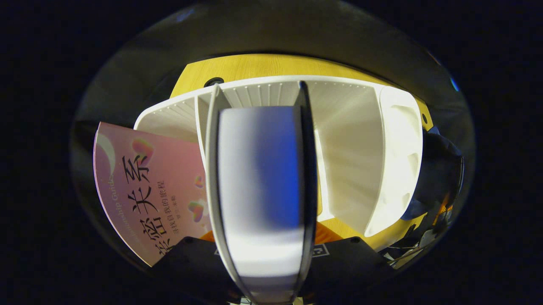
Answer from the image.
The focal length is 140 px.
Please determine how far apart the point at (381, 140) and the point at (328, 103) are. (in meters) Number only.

0.080

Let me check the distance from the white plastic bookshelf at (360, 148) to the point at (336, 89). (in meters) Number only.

0.086

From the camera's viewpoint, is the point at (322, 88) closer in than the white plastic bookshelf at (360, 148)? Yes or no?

Yes

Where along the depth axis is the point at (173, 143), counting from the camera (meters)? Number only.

0.126

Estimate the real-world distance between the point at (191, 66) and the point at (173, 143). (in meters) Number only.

0.359

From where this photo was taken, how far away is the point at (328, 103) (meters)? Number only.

0.143

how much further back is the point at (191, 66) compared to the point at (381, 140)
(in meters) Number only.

0.175

